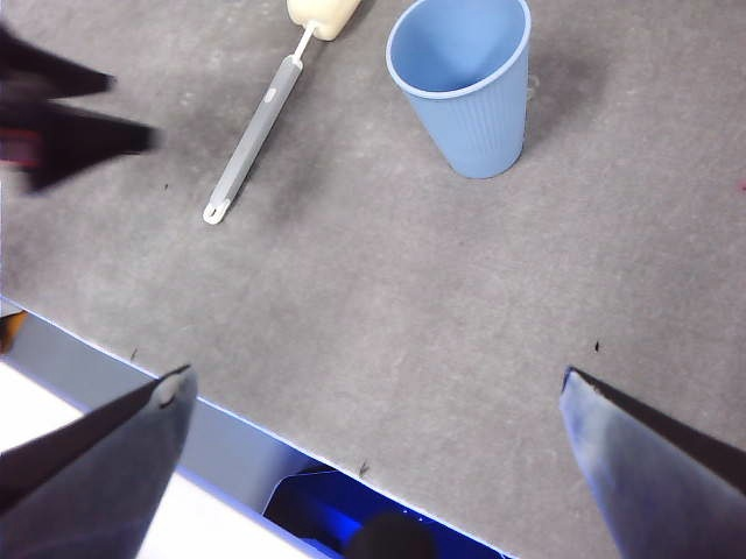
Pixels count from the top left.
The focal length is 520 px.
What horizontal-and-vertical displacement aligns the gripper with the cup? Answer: 1.9 in to the right; 3.3 in up.
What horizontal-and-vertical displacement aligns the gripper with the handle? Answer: 4.2 in to the left; 1.0 in up.
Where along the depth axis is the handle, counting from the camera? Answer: Approximately 17.9 in.
